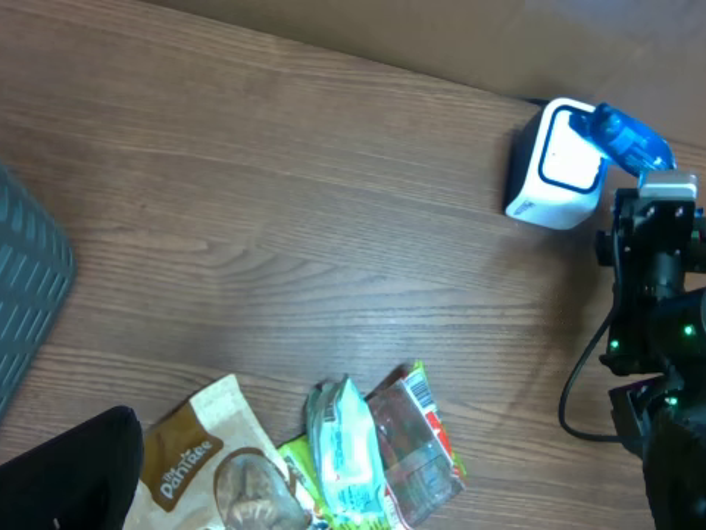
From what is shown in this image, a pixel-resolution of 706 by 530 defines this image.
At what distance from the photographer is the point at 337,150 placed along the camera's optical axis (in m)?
0.541

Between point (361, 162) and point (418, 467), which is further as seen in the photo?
point (361, 162)

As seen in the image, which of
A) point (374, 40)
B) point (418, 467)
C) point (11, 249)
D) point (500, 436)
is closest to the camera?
point (11, 249)

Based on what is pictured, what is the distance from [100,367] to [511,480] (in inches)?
16.76

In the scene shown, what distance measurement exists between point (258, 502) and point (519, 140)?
1.573 ft

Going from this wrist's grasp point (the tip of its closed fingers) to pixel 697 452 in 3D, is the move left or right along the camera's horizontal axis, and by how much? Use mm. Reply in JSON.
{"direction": "right", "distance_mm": 49}

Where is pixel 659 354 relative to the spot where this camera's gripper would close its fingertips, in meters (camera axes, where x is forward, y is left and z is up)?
(0.276, -0.245, -0.039)

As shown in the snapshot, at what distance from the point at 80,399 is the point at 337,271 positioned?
0.268 metres

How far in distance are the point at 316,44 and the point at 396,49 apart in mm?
94

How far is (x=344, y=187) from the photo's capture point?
0.533 meters

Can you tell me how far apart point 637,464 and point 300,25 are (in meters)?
0.565

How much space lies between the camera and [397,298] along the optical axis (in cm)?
51.6

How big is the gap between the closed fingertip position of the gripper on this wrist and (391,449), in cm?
37.9

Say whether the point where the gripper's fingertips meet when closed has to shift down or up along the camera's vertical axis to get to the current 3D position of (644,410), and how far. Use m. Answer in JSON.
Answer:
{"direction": "down", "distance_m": 0.087}

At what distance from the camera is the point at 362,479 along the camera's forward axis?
1.331ft

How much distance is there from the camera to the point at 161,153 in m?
0.510

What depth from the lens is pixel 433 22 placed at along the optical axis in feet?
1.665

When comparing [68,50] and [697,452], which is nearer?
[697,452]

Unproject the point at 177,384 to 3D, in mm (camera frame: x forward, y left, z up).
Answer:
(466, 167, -114)

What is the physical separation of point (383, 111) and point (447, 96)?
86mm

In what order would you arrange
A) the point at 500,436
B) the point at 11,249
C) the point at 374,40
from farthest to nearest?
1. the point at 374,40
2. the point at 500,436
3. the point at 11,249

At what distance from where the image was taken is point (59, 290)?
0.428 m

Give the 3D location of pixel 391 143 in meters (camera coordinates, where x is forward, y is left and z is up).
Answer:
(0.553, -0.046, 0.141)

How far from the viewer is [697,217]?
40.3 centimetres

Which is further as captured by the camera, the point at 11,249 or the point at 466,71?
the point at 466,71

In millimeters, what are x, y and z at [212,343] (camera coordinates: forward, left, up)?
(479, 137, -77)

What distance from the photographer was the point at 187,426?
0.428 m
